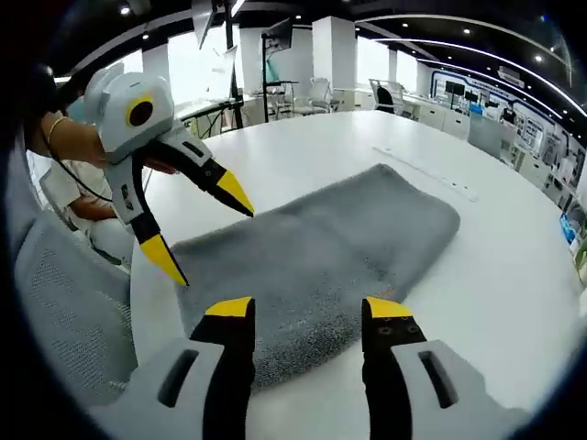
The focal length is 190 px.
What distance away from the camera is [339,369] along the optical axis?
0.12 metres

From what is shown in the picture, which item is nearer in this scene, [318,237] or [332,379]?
[332,379]

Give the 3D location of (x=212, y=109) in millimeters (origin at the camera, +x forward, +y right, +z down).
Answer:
(624, -362, -413)

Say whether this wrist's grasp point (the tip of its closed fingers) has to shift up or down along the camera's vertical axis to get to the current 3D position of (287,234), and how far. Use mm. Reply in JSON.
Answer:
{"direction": "up", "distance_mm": 32}

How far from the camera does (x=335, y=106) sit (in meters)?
3.44

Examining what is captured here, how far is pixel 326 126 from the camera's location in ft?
2.10

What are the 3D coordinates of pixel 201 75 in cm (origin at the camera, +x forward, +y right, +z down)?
(290.2, -218.1, -294.2)

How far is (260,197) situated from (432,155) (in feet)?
1.57

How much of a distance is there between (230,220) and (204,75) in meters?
4.45

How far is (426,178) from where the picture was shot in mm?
342

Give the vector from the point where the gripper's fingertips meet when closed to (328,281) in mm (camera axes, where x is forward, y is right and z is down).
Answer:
(51, 12, 9)

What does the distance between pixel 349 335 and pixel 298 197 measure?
0.21 metres

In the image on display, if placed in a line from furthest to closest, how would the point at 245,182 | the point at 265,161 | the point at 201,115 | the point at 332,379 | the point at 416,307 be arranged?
the point at 201,115 → the point at 265,161 → the point at 245,182 → the point at 416,307 → the point at 332,379

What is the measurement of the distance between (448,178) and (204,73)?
457.6cm

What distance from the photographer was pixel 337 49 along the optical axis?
3060 mm

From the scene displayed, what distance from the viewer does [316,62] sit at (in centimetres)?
353.0

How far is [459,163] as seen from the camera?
1.372 feet

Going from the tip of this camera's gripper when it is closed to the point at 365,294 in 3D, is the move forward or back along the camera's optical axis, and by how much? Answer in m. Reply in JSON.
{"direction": "forward", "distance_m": 0.034}

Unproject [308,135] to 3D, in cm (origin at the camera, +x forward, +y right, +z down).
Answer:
(55.1, 1.3, -23.8)

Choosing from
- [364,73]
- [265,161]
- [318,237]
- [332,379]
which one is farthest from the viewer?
[364,73]

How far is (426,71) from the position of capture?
4.43 metres

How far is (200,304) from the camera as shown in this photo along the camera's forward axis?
0.15 metres

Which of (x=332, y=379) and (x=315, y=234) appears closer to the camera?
(x=332, y=379)

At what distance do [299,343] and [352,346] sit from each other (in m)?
0.04

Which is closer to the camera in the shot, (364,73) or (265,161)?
(265,161)

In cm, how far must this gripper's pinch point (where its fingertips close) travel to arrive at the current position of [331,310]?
3.8

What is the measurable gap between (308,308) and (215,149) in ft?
1.69
